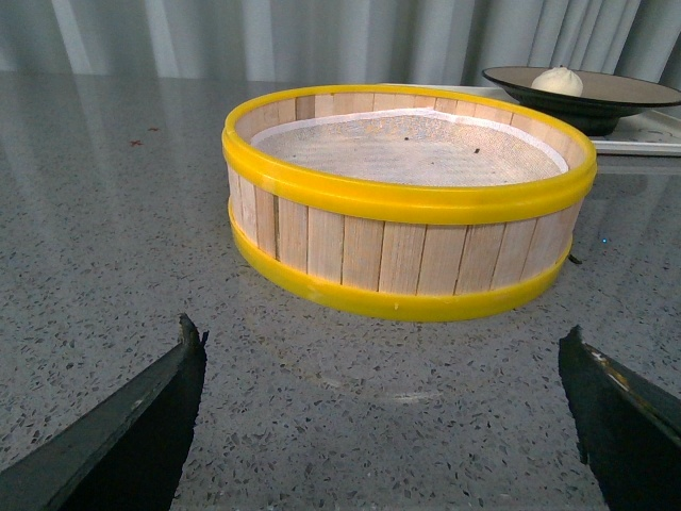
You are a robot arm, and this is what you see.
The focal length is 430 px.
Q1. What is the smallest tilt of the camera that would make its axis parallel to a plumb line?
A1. around 58 degrees

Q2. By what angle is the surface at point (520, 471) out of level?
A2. around 0 degrees

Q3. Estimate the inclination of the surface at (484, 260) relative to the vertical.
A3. around 1 degree

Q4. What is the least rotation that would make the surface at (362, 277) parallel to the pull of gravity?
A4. around 0 degrees

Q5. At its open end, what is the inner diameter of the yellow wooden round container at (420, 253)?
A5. around 21 cm

